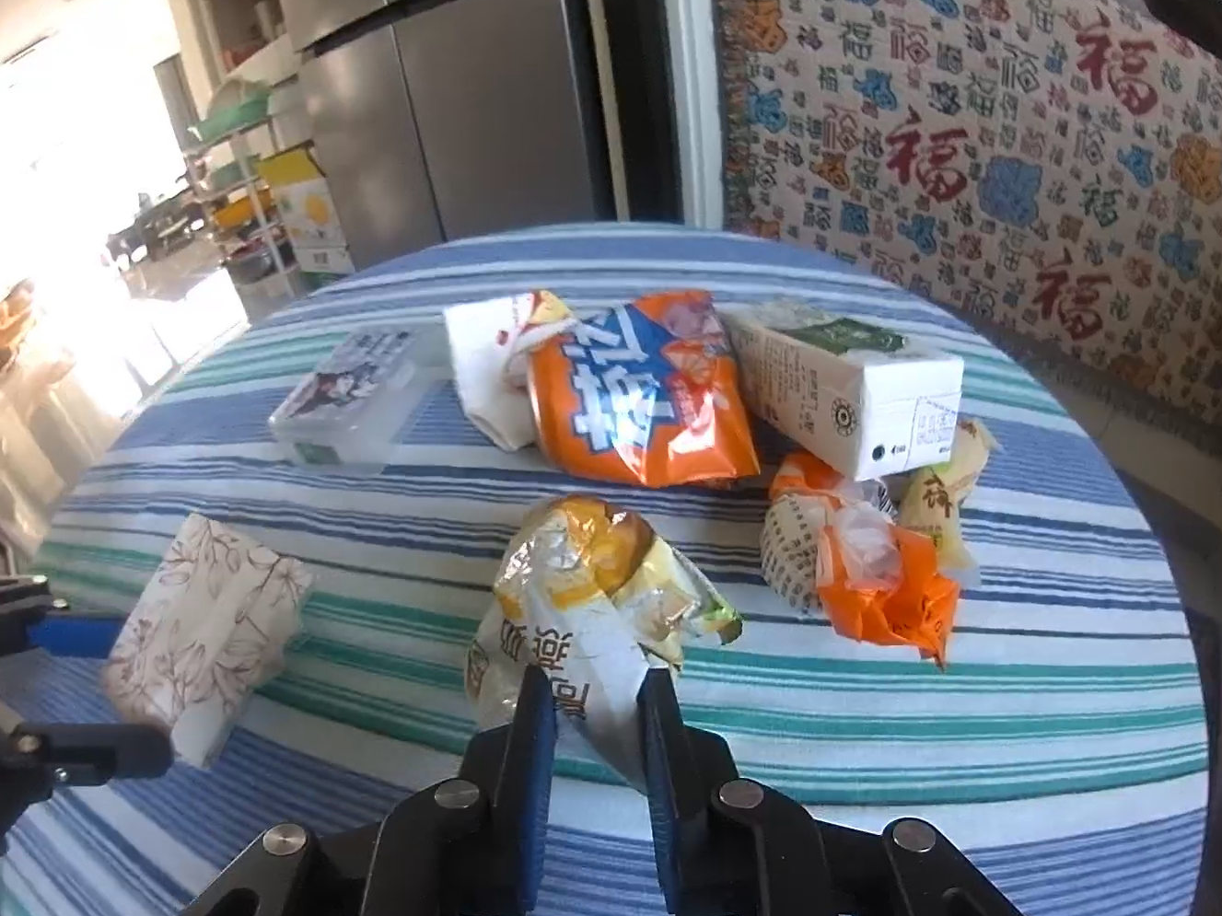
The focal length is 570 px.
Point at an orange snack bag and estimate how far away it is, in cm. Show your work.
Pixel: (634, 394)
Endpoints: (536, 421), (736, 377)
Apparent size = √((736 - 536)² + (421 - 377)²) = 205 px
Actual size ≈ 7.4 cm
Distance = focal length × actual size / apparent size = 570 × 7.4 / 205 = 20.6 cm
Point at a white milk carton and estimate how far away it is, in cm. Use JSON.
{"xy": [870, 398], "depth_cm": 14.7}
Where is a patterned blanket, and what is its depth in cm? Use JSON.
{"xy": [993, 136], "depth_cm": 43.2}
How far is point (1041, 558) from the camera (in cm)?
17.4
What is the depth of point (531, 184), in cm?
86.5
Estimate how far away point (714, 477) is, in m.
0.20
